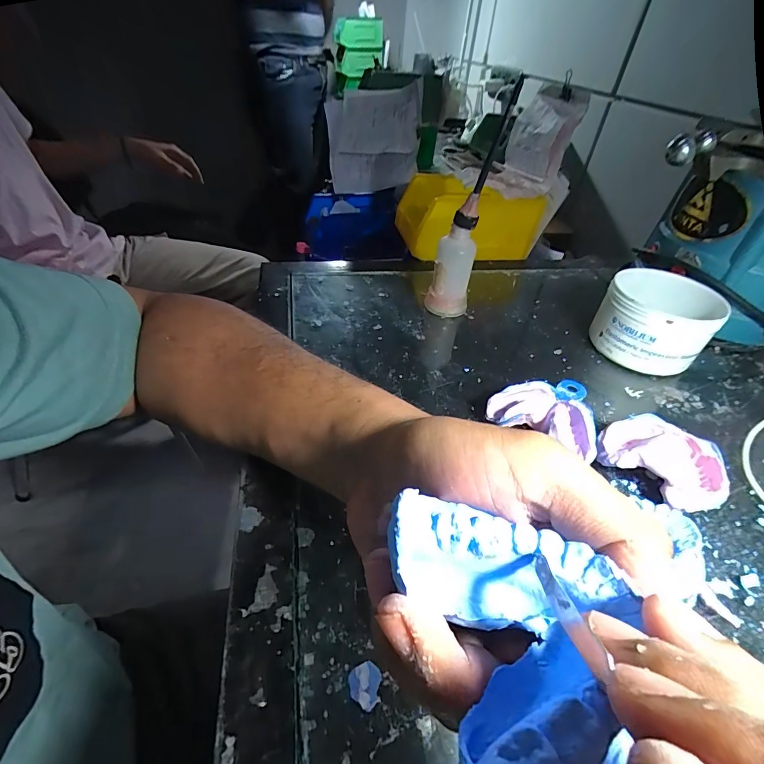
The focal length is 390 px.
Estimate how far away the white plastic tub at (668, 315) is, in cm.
36.2
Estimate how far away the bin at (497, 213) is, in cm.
52.7
